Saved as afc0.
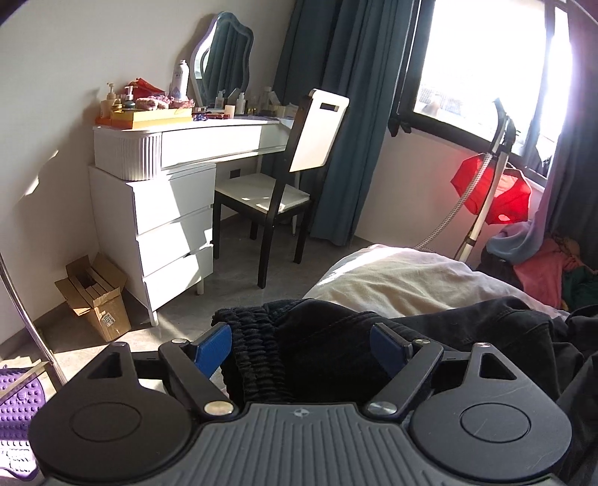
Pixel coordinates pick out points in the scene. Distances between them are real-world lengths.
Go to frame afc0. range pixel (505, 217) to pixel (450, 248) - 508mm
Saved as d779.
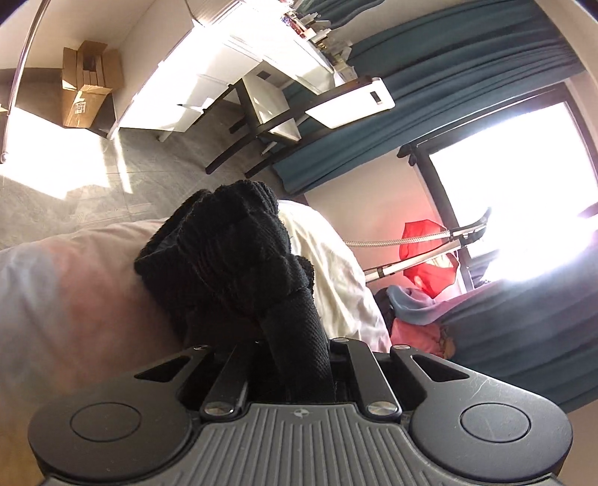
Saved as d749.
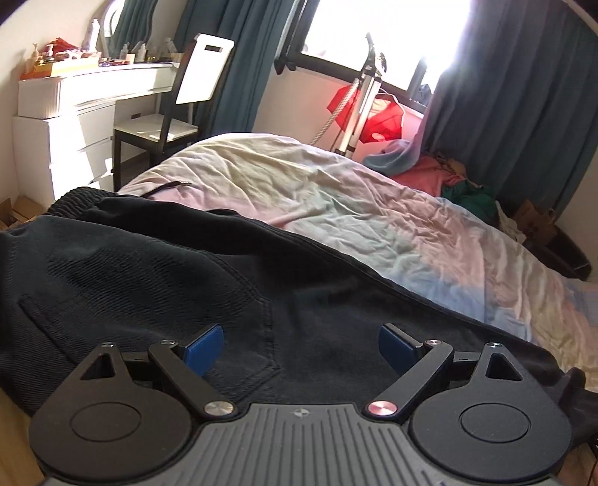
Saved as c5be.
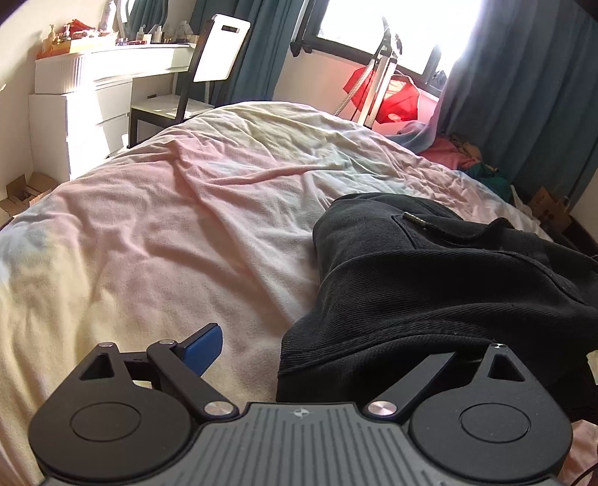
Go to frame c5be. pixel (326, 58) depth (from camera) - 1459mm
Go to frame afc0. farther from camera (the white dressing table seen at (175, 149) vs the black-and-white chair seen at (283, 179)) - the black-and-white chair
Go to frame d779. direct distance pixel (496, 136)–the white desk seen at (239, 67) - 1656mm
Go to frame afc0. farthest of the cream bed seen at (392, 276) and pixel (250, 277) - pixel (250, 277)
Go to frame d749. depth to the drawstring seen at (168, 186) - 402mm
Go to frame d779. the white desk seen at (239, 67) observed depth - 871mm
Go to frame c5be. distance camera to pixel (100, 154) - 942mm
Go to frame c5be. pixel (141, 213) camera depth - 237mm
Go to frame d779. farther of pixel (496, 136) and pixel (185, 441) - pixel (496, 136)
